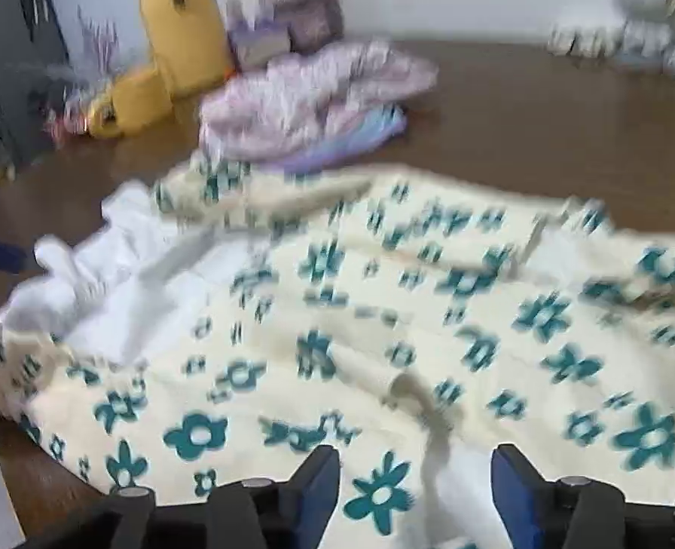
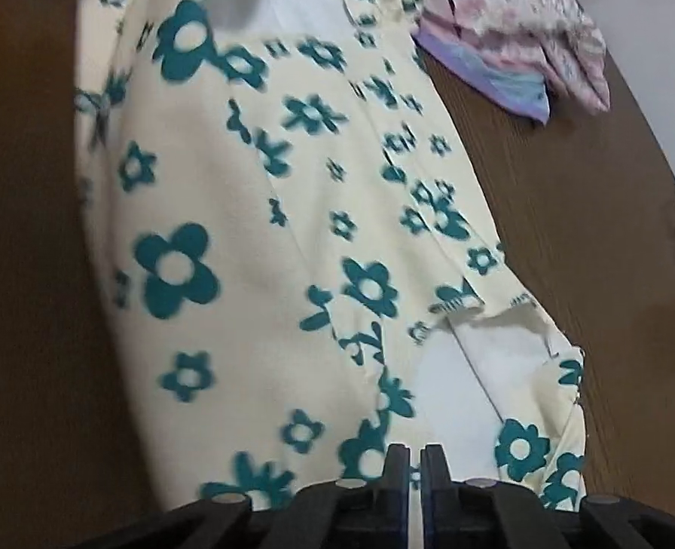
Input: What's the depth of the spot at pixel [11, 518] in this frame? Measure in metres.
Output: Looks like 0.141m.
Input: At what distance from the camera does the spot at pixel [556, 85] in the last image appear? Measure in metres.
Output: Looks like 0.454m.
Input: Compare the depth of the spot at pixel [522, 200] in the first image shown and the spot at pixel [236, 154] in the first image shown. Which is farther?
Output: The spot at pixel [236, 154] in the first image shown is farther.
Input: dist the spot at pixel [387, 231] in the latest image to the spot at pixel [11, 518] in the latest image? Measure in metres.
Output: Around 0.200m.
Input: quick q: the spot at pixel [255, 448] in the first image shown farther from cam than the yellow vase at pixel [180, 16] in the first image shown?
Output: No
